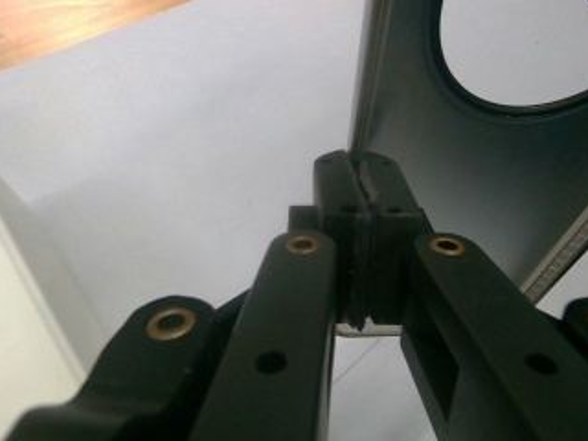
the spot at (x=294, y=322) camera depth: 6 centimeters
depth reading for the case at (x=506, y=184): 13 centimeters
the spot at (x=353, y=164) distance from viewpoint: 12 centimeters
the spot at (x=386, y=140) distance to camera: 12 centimeters
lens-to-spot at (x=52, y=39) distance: 33 centimeters
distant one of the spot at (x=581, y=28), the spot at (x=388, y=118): The spot at (x=581, y=28)
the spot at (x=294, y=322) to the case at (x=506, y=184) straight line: 11 centimeters
